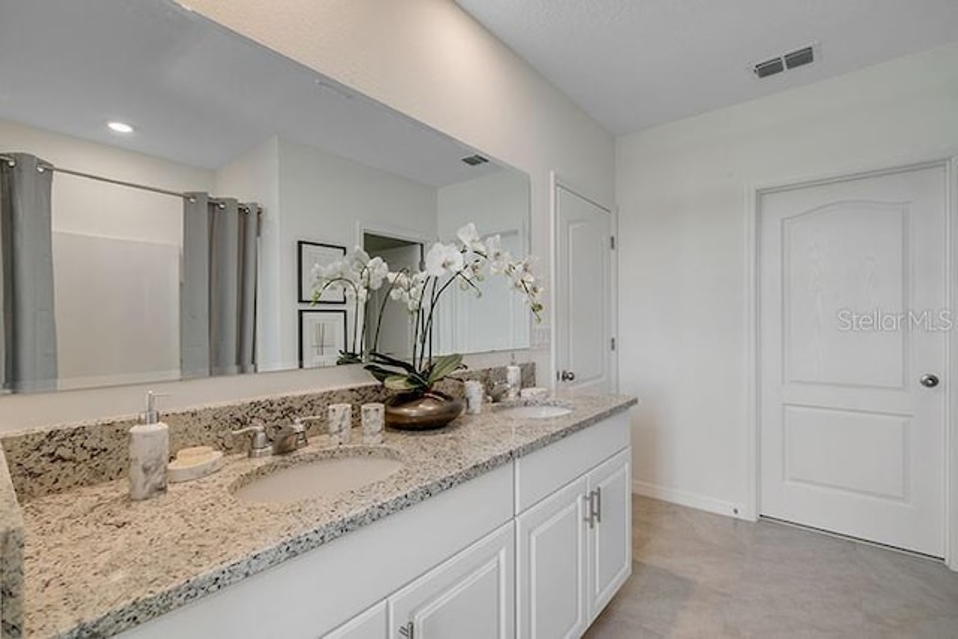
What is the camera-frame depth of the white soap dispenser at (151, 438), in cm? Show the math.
Edges: (148, 390), (148, 499)
True span parallel to the image plane ~ 21.1 cm
Apparent span = 499 - 390 = 109 px
Focal length ~ 440 px
Distance = focal length * true span / apparent span = 440 * 21.1 / 109 = 85.2 cm
